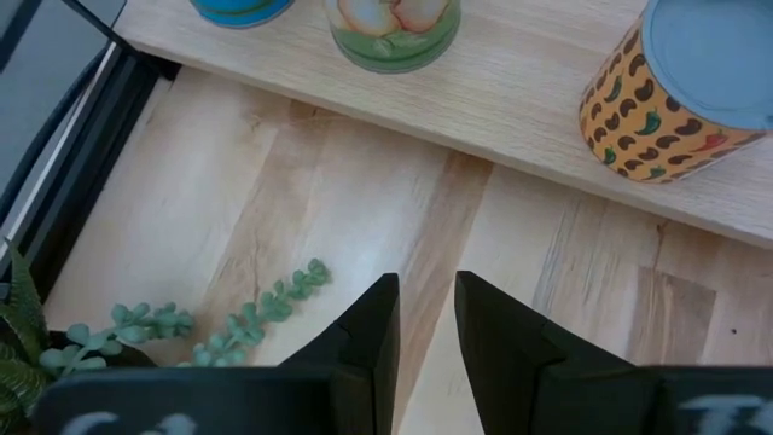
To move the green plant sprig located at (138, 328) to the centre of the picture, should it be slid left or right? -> Right.
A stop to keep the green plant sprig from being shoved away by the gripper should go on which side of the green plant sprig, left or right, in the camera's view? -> Left.
